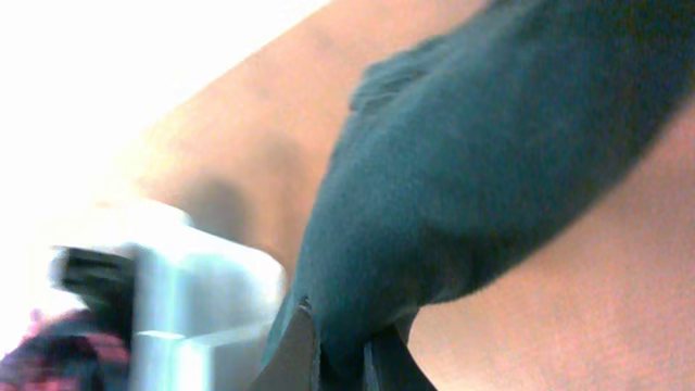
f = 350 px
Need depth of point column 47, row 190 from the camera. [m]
0.645 m

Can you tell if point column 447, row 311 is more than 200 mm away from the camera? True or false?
true

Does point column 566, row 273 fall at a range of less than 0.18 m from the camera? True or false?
false

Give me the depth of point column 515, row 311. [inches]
9.2 in

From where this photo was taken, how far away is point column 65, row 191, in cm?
61.3 cm

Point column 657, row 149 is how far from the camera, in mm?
220 mm

